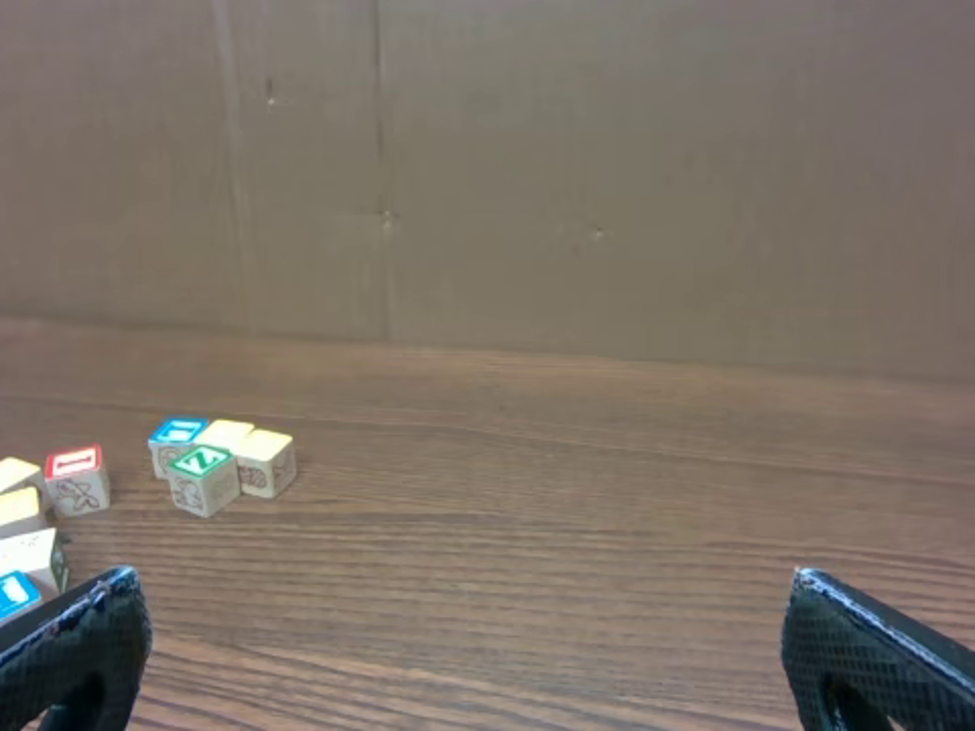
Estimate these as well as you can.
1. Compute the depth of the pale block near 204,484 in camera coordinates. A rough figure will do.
0.40 m.
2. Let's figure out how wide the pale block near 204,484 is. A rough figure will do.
0.04 m.
